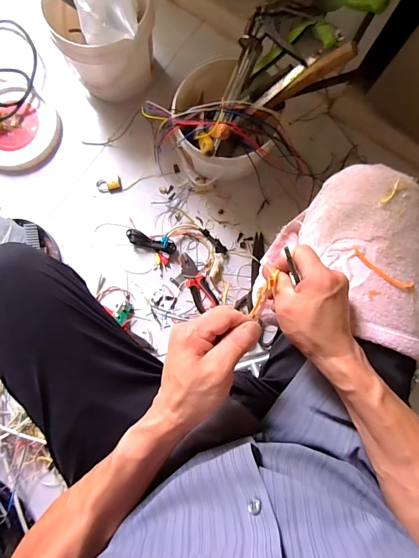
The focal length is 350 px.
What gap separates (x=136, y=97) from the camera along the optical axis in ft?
2.649

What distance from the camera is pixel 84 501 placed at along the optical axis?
0.328 m

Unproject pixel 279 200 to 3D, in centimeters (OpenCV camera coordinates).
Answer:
(16.6, -19.1, 83.2)

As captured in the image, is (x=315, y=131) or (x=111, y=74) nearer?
(x=111, y=74)

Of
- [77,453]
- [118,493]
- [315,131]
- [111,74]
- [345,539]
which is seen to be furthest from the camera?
[315,131]

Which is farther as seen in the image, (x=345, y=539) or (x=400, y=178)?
(x=400, y=178)

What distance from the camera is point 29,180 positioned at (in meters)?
0.833

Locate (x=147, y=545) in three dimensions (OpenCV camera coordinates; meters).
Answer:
(-0.050, 0.212, 0.286)

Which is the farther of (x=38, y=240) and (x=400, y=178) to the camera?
(x=38, y=240)

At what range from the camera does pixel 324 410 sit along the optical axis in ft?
1.319

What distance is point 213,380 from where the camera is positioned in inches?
12.11

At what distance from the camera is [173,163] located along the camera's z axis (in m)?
0.840

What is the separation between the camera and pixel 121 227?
833mm

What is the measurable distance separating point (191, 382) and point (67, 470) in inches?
8.51

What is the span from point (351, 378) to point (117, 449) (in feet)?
0.765

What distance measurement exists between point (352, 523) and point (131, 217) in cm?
72.1

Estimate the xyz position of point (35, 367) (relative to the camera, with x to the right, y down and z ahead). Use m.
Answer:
(-0.197, 0.099, 0.389)

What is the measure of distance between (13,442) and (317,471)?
697 mm

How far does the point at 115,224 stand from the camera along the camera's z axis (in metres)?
0.834

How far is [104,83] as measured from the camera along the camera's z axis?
2.503 feet

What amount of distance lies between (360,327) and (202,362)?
0.646 feet

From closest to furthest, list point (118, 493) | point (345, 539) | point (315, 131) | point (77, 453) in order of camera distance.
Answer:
point (345, 539) → point (118, 493) → point (77, 453) → point (315, 131)

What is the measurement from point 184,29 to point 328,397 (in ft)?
3.135
